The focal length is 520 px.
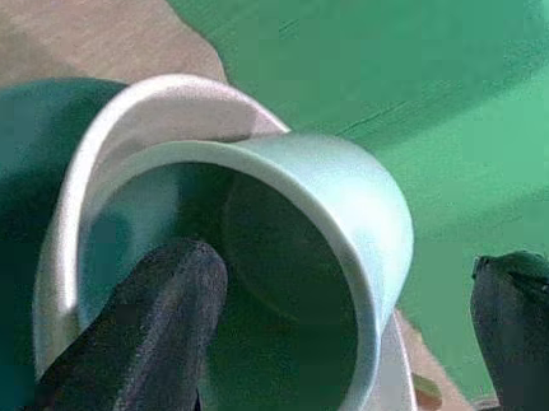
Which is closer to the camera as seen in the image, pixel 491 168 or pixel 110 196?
pixel 110 196

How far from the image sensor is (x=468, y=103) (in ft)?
1.04

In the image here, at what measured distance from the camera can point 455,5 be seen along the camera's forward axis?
11.02 inches

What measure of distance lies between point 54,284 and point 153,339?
0.04 meters

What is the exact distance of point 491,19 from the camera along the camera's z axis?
282 mm

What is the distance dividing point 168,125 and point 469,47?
20.3 cm

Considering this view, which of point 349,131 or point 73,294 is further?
point 349,131

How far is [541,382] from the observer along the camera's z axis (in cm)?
7.3

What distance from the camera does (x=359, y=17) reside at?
28.9 cm

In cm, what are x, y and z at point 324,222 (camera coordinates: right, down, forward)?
(1.2, 0.4, 12.4)

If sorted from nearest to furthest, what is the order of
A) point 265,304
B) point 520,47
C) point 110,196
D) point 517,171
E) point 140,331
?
1. point 140,331
2. point 110,196
3. point 265,304
4. point 520,47
5. point 517,171

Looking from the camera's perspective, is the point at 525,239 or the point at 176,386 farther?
the point at 525,239

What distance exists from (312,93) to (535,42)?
131 millimetres

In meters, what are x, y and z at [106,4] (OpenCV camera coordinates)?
(-0.079, -0.095, 0.252)

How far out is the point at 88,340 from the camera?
0.07 meters

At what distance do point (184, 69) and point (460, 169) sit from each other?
19.2 cm

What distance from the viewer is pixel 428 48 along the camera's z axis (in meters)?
0.30

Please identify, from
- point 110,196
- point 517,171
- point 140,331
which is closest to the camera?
point 140,331

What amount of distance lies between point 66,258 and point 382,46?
24.3 cm

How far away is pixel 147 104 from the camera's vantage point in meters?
0.15

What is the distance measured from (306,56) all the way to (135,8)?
0.10 meters

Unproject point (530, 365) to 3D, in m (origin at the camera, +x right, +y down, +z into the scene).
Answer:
(0.039, 0.025, 0.077)

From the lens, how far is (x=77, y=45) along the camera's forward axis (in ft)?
0.75
